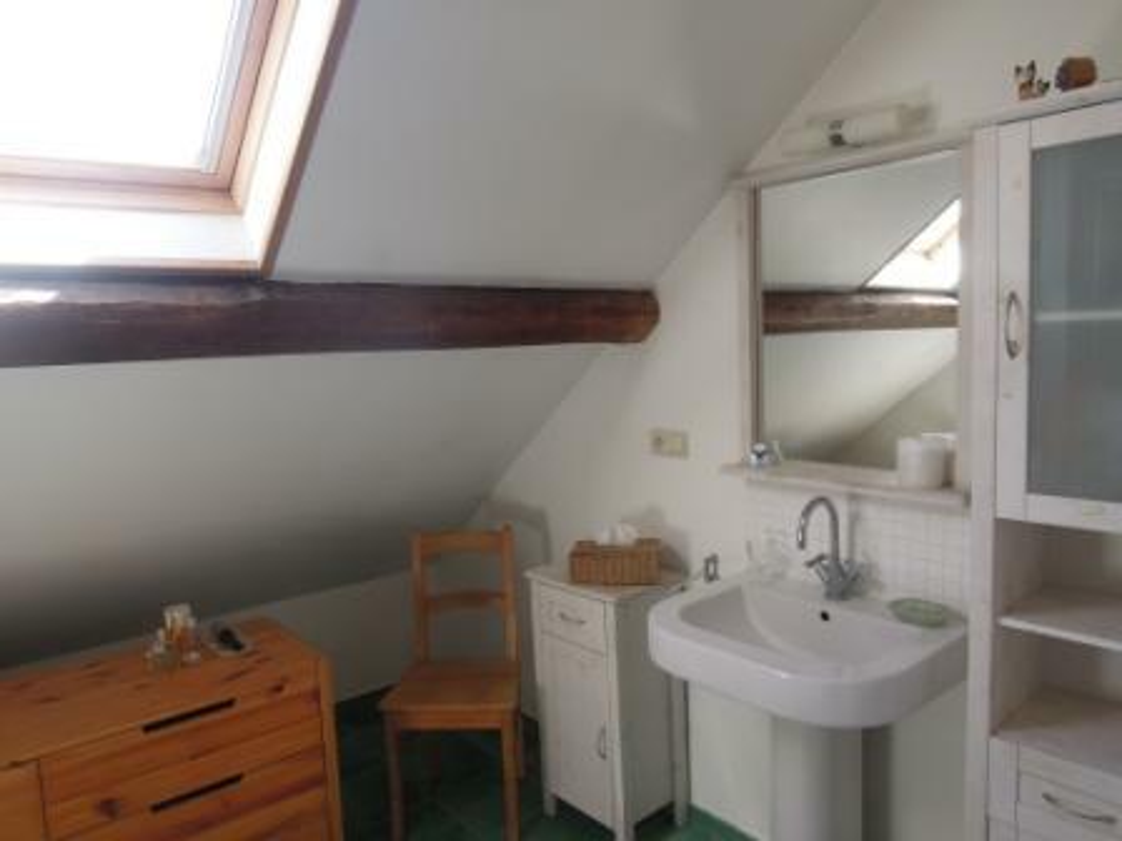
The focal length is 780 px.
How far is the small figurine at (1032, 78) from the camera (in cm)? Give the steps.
Endpoints: (1028, 61), (1037, 98)
Physical size ~ 6.6 cm
Apparent size = sqrt((1037 - 1028)**2 + (98 - 61)**2) = 38 px
Depth = focal length * physical size / apparent size = 780 * 6.6 / 38 = 135.5 cm
